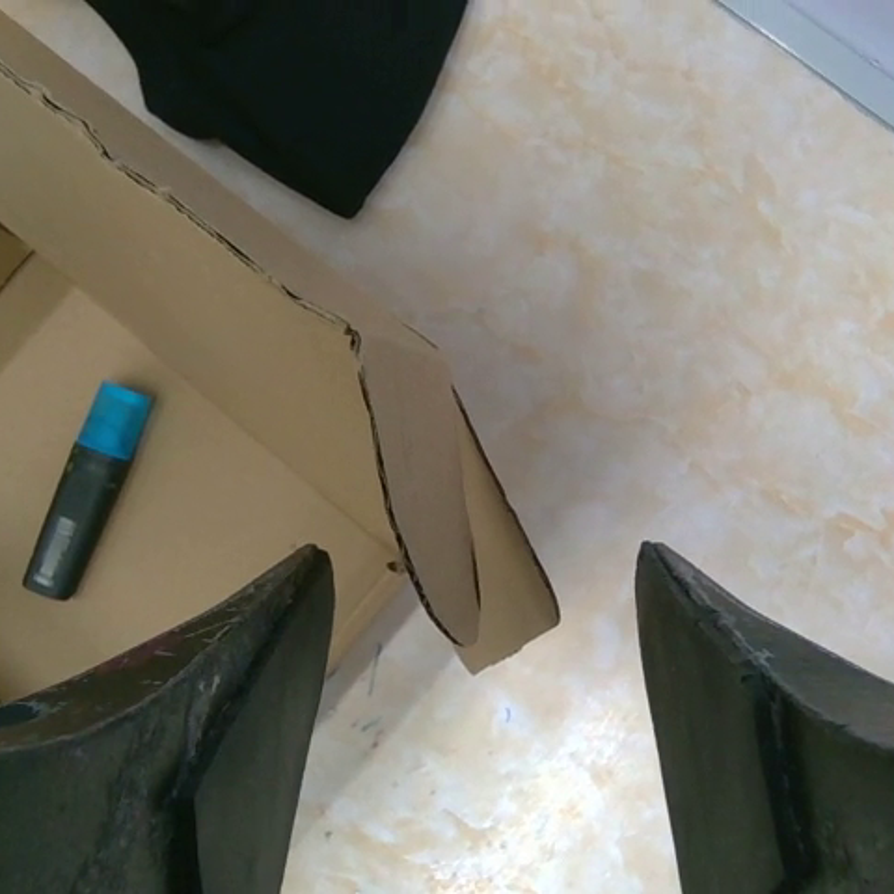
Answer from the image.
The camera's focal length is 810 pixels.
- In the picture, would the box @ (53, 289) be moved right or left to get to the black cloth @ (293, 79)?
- right
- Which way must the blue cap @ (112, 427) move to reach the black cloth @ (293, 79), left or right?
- right
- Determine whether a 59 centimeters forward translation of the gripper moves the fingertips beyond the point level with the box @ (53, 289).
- yep
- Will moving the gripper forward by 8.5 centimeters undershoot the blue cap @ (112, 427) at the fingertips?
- yep
